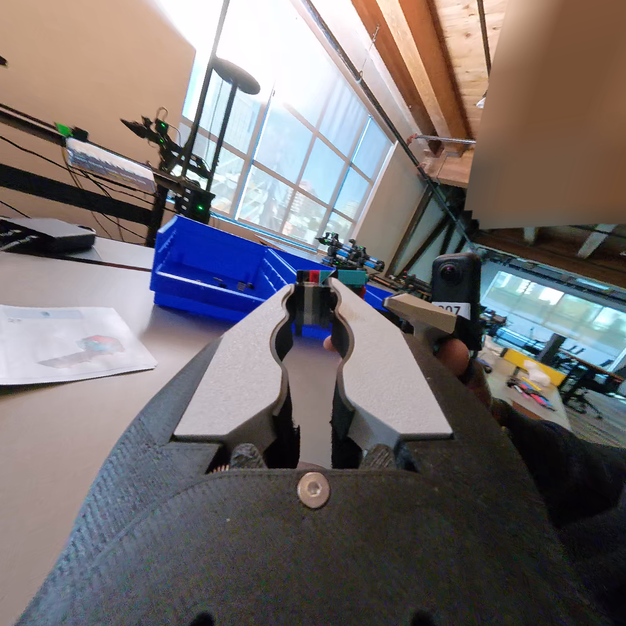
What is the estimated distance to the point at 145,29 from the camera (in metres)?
1.833

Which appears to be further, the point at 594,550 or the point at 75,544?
the point at 594,550

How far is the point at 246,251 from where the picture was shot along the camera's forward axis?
643 mm

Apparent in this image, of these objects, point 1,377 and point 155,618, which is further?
point 1,377

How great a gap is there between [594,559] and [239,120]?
10.993ft

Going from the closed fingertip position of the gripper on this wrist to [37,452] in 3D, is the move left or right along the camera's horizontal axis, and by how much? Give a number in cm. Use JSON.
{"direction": "left", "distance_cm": 16.6}

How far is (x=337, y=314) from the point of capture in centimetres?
10.6

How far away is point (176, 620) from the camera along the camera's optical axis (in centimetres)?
3.7

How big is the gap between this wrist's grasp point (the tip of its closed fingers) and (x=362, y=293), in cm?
3.2

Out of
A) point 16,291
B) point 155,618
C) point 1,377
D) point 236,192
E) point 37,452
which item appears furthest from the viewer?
point 236,192

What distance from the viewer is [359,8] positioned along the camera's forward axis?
2.639m

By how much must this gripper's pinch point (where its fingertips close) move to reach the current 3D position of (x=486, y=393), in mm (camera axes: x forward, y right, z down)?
(82, 155, 88)

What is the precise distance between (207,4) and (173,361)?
300.5 centimetres

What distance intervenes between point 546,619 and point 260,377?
0.068 metres

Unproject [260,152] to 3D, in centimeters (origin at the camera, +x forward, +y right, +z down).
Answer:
(291.9, -58.9, -178.1)

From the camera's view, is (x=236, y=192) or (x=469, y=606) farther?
(x=236, y=192)

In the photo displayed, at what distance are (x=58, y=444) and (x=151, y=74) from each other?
2.779 m

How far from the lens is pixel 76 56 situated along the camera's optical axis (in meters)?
1.685

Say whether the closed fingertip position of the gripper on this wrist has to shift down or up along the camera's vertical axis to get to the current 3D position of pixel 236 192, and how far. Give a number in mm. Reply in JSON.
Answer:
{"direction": "up", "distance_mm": 1332}

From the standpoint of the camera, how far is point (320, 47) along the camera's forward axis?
2789 millimetres

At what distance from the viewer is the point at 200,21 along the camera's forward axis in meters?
2.000

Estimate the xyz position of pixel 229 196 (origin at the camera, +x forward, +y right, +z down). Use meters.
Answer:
(2.901, -0.927, -1.284)

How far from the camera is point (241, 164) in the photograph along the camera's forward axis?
283.8 cm

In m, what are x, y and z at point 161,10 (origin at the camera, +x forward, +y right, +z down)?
(1.842, -1.062, -2.119)

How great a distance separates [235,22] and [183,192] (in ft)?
6.539

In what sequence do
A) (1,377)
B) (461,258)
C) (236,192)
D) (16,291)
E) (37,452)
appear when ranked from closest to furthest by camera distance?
(37,452), (1,377), (461,258), (16,291), (236,192)

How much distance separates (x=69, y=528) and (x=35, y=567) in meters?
0.016
